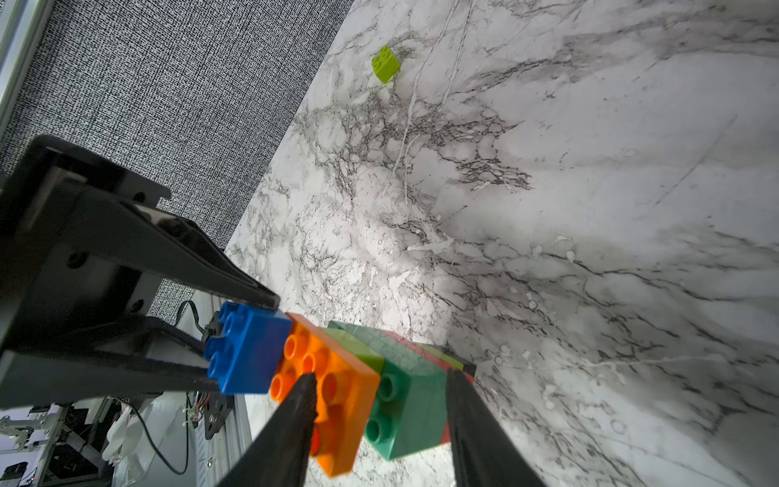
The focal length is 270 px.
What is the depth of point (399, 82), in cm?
36.7
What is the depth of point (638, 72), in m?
0.176
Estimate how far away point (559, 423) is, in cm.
15.0
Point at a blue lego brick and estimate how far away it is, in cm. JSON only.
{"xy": [244, 354], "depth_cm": 11.3}
